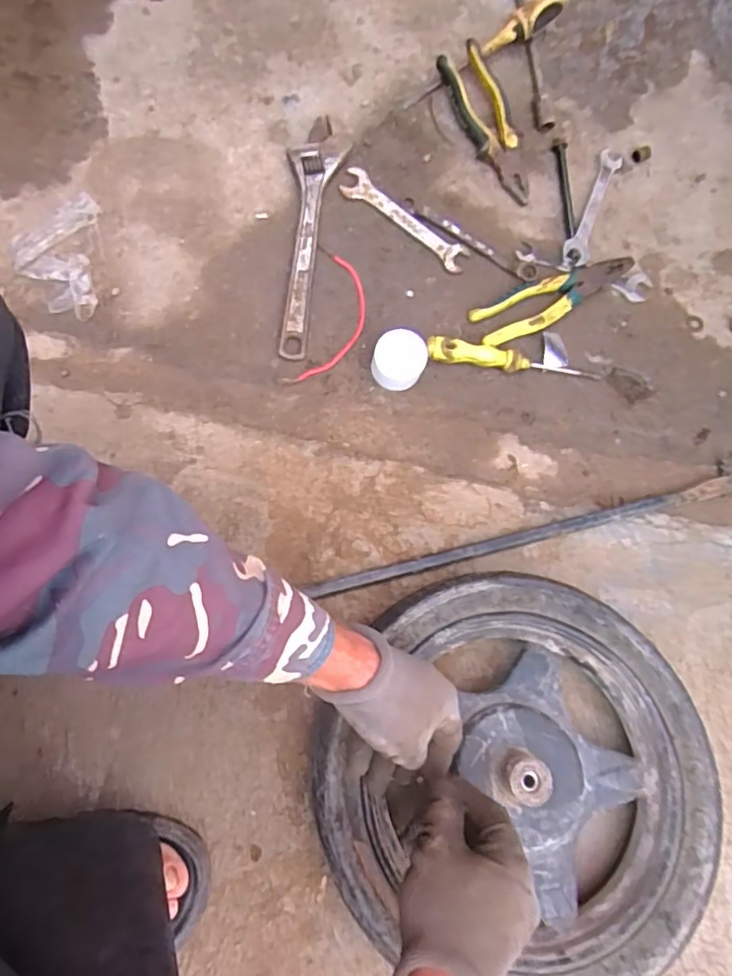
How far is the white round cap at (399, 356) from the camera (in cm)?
65.9
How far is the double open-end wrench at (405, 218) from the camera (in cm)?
69.2
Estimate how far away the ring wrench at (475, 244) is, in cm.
68.6
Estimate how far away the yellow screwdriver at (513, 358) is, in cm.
66.3
